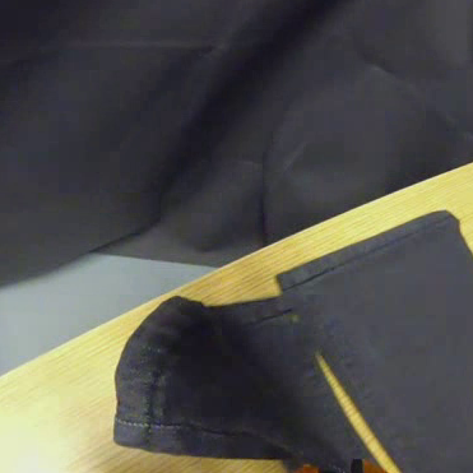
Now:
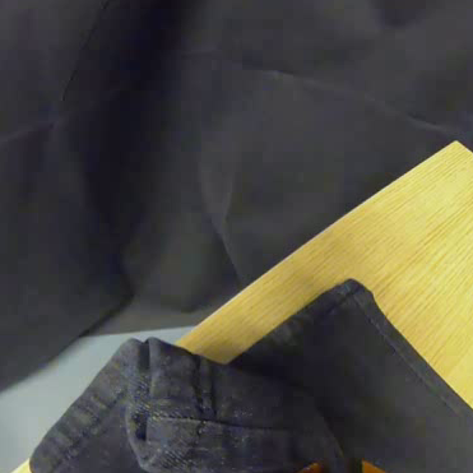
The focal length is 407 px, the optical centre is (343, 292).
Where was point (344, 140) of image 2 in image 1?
[411, 134]
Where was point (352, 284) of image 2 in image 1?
[445, 213]
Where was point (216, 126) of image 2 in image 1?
[313, 95]
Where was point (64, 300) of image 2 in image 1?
[110, 208]
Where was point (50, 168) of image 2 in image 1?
[176, 83]
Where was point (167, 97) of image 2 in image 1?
[288, 60]
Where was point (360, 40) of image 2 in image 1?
[450, 64]
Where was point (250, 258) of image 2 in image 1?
[295, 209]
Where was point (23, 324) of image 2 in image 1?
[63, 220]
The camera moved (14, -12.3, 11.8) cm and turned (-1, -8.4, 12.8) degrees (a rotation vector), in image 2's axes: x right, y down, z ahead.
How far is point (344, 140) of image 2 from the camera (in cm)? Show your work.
Match in image 1: (411, 134)
Lens distortion: too large to triangulate
Depth by eye ≈ 52.5 cm
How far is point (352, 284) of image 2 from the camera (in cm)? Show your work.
Match in image 1: (445, 213)
Lens distortion: too large to triangulate
Depth by eye ≈ 28.0 cm
